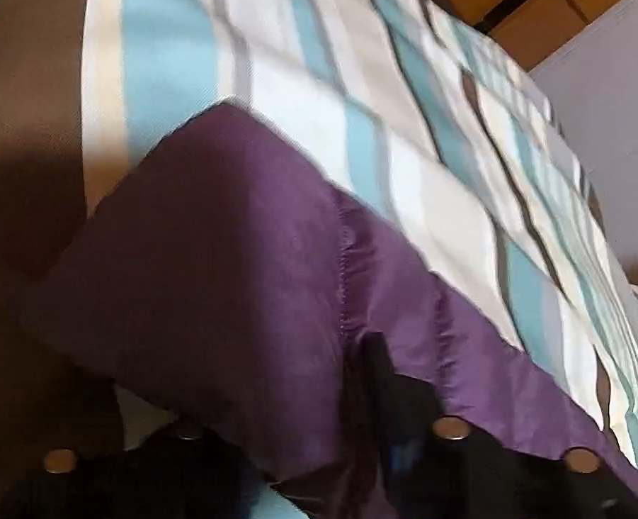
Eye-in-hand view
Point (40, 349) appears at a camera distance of 3.9 in.
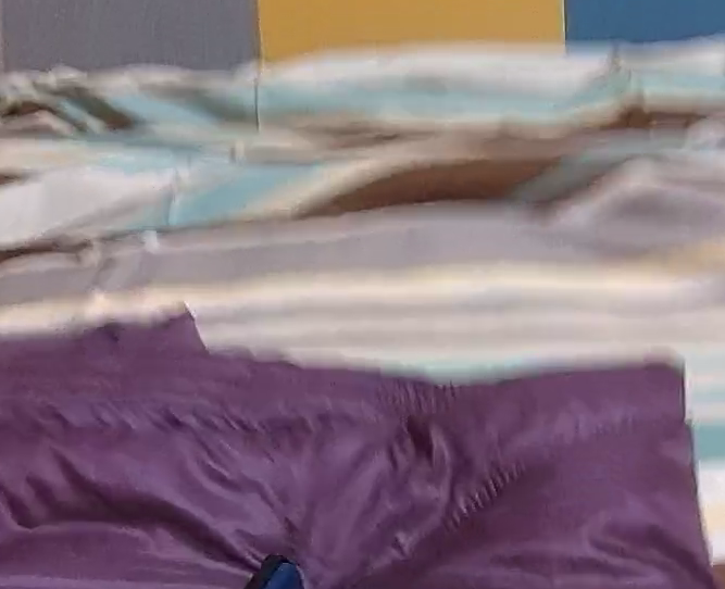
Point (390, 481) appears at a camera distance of 5.7 in.
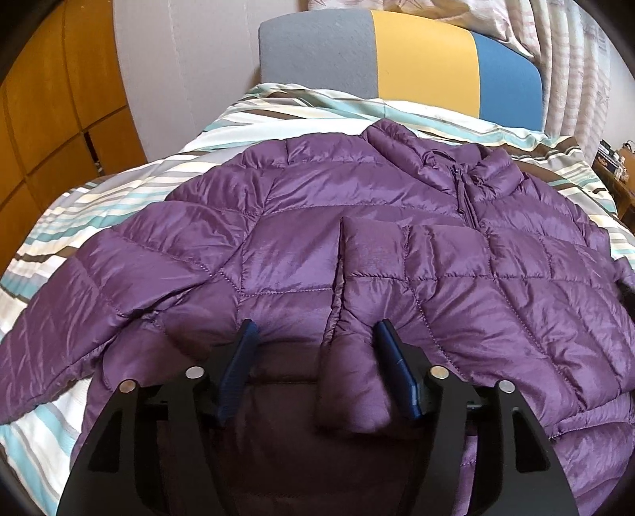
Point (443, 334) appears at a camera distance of 4.3 in.
